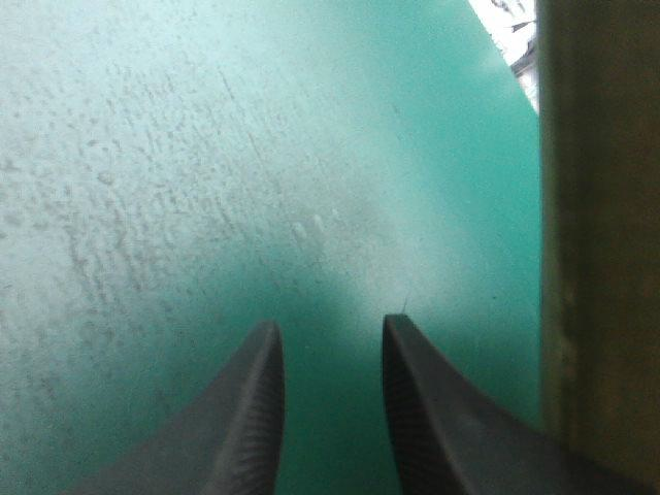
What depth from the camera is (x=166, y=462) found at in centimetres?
6.5

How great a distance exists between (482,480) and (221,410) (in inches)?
1.55

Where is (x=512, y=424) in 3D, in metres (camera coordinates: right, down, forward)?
(0.027, 0.029, 0.073)

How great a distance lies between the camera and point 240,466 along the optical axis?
0.07 metres

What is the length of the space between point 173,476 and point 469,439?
0.04 metres

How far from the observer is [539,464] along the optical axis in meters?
0.06

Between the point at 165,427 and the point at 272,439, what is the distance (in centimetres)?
3.0

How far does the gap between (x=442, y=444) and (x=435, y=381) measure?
1.8 cm

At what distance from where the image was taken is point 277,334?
0.11m

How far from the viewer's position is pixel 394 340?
0.336 feet

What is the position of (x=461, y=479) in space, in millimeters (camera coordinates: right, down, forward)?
(16, 30, 60)

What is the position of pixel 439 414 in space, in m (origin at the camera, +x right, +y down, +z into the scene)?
(0.017, 0.029, 0.076)

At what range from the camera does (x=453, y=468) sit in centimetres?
6.3

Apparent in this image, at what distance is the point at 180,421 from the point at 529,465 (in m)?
0.05

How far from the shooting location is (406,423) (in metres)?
0.09

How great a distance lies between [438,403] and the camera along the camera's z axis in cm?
7.9

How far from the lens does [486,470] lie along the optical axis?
0.201 ft
